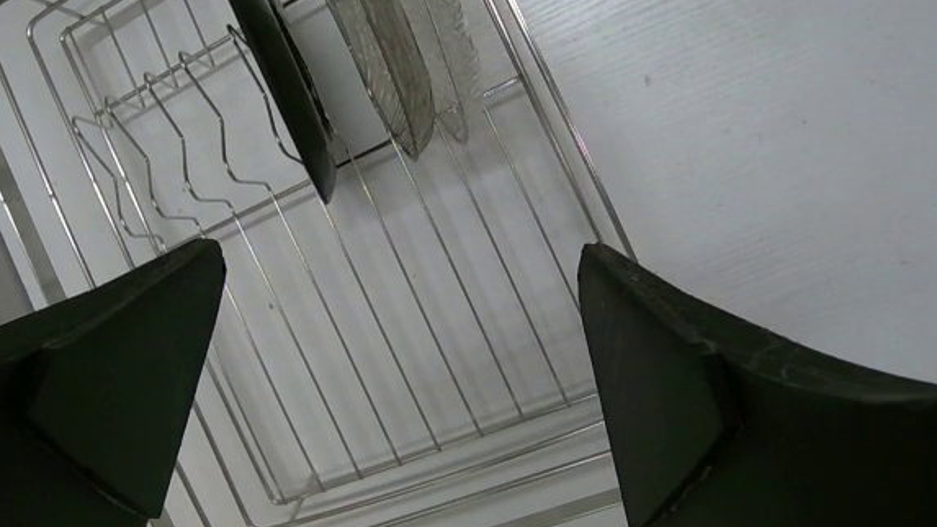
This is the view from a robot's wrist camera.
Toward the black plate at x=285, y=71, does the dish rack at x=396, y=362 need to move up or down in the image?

up

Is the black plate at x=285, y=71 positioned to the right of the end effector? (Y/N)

N

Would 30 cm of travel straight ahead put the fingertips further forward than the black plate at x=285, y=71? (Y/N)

Y

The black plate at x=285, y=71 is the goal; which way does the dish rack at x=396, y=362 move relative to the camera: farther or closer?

closer

